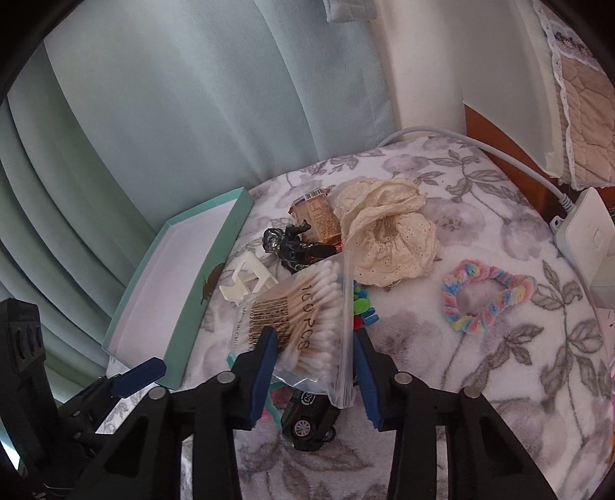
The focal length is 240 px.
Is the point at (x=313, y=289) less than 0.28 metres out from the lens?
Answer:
yes
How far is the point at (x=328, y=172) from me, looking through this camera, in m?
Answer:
Looks like 0.316 metres.
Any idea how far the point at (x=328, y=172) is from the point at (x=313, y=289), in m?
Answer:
I'd say 0.238 metres.
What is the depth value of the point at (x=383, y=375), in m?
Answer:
About 0.080 metres from the camera.
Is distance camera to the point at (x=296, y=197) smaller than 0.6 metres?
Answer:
yes
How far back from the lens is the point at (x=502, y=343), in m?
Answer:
It's 0.111 metres away.
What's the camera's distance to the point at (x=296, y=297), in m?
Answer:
Approximately 0.134 metres.
